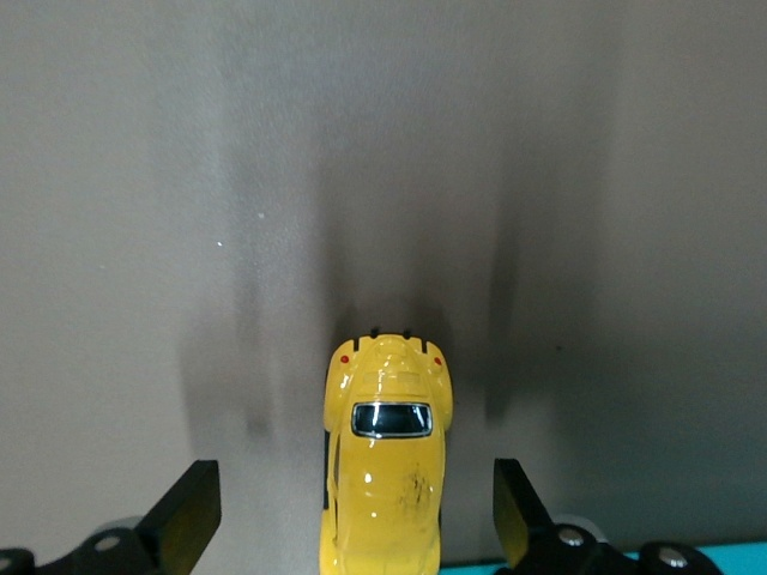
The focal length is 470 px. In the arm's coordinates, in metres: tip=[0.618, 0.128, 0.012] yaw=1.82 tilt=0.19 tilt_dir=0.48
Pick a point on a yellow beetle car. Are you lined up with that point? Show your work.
Yellow beetle car: pixel (387, 418)
Spot straight below the gripper: (358, 468)
Gap right in the picture ≈ 0.010 m
Gap up in the picture ≈ 0.032 m
Picture right, in the arm's axes = (cos(yaw), sin(yaw)) = (cos(1.82), sin(1.82)) = (-0.247, 0.969)
Picture up, in the arm's axes = (-sin(yaw), cos(yaw)) = (-0.969, -0.247)
Move = gap right * picture right + gap up * picture up = 0.010 * (-0.247, 0.969) + 0.032 * (-0.969, -0.247) = (-0.033, 0.002) m
Target = tip + move = (0.618, 0.128) + (-0.033, 0.002) = (0.585, 0.130) m
Length of the move = sqrt((-0.033)^2 + 0.002^2) = 0.033 m
Lined up (within 0.02 m)? 0.033 >= 0.02, so no
